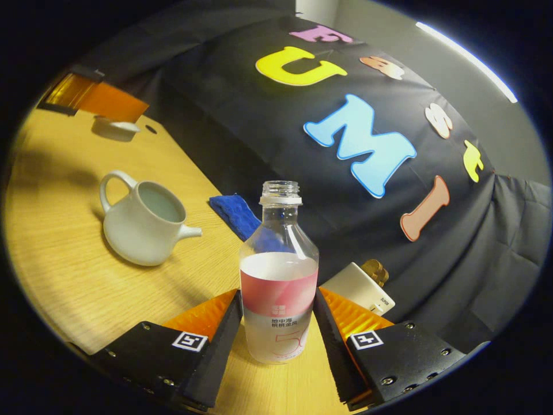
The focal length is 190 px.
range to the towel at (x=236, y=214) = 47.2 centimeters.
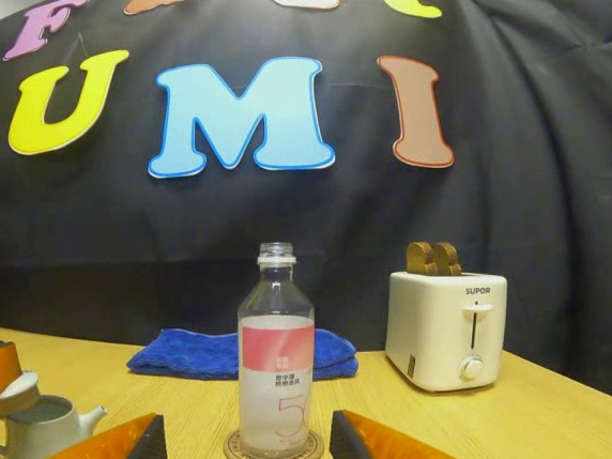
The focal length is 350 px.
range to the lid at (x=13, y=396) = 12.6 centimeters.
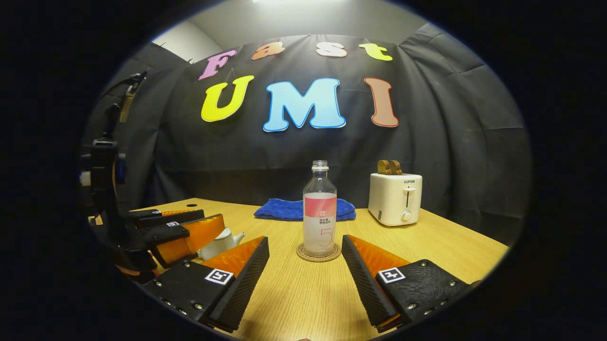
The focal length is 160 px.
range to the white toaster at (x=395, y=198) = 35.3 centimeters.
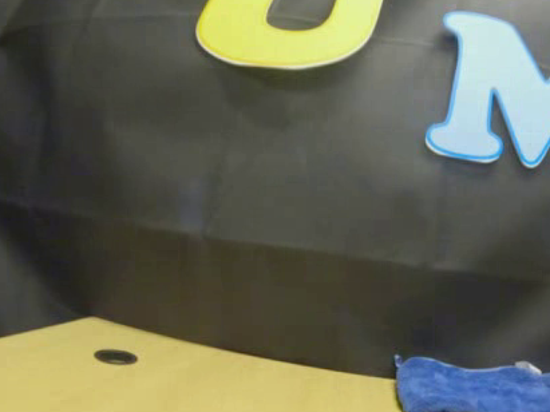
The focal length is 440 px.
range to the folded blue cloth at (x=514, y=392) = 45.2 centimeters.
